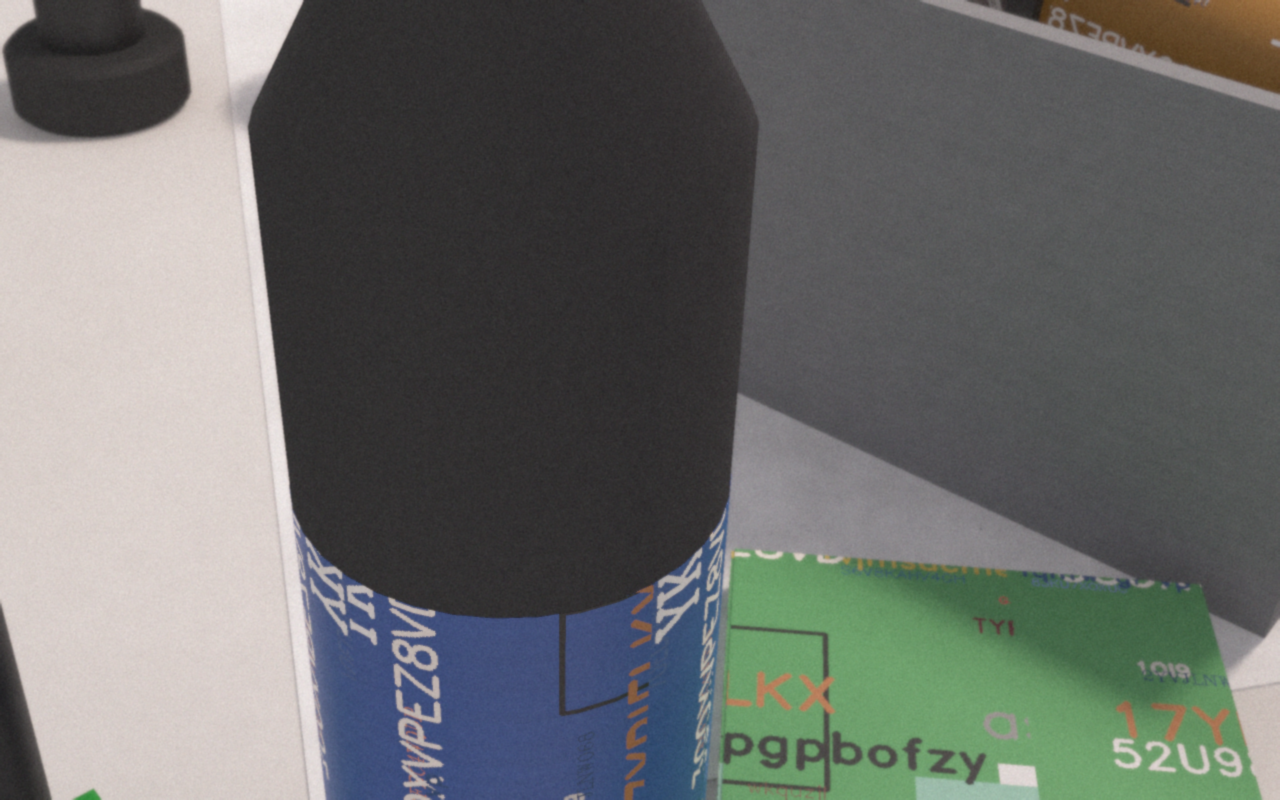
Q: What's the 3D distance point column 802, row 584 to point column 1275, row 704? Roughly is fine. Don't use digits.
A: fifteen centimetres
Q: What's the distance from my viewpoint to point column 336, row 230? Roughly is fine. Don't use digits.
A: twenty-six centimetres
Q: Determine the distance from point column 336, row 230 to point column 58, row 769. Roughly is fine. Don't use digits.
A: twenty-seven centimetres
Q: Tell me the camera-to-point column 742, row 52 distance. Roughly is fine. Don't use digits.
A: fifty-five centimetres
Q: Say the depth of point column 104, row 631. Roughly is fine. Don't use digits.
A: fifty-one centimetres
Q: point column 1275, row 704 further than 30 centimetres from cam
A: yes
